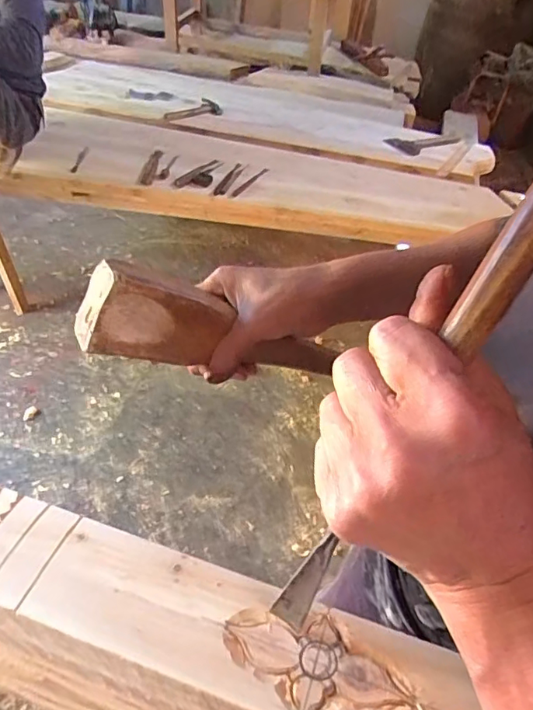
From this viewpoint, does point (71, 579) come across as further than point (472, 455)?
Yes

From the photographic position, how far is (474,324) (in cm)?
21.5

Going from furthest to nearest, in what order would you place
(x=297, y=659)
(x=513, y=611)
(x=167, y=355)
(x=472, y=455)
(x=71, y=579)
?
(x=167, y=355) → (x=71, y=579) → (x=297, y=659) → (x=513, y=611) → (x=472, y=455)

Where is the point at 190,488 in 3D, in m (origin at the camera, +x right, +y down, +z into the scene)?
(-0.231, 0.406, 1.598)

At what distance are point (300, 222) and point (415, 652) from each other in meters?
1.64

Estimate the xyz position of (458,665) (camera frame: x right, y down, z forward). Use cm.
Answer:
(10.0, 16.2, 27.3)

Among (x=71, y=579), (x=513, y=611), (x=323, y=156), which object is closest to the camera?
(x=513, y=611)

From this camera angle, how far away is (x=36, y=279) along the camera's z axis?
7.588 feet

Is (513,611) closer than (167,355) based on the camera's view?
Yes

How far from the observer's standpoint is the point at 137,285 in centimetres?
36.8

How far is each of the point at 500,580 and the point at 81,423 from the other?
1.66 metres

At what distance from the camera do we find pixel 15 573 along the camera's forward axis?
1.016 ft

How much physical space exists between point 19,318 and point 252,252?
3.847 ft

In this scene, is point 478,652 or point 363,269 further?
point 363,269

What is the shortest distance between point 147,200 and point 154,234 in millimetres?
961

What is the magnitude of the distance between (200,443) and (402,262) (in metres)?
1.37

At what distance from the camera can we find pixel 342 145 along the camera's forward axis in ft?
7.60

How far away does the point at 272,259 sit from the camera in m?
2.79

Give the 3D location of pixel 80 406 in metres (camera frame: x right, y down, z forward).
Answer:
(-0.626, 0.174, 1.765)

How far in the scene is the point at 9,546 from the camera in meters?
0.32

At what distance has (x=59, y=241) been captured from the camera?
8.365ft

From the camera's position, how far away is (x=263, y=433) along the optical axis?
177.7 cm

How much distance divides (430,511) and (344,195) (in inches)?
72.59
